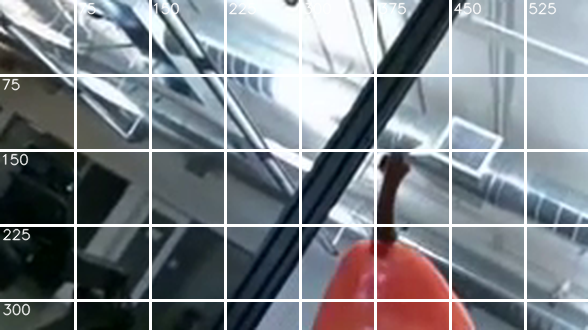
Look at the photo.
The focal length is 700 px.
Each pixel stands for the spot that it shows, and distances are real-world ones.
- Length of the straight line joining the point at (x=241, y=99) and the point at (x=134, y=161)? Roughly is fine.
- 1.0 meters
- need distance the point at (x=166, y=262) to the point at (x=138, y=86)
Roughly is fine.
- 1.4 meters
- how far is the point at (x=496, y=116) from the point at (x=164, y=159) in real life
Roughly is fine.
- 2.6 meters
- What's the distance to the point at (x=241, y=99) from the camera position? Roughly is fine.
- 4.9 meters
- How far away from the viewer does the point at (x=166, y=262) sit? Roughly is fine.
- 5.1 meters
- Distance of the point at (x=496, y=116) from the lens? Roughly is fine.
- 3.9 meters
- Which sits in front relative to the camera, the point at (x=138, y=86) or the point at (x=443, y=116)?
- the point at (x=443, y=116)
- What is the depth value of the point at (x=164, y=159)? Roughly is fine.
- 5.4 meters
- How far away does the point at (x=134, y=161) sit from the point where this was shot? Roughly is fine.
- 5.4 meters
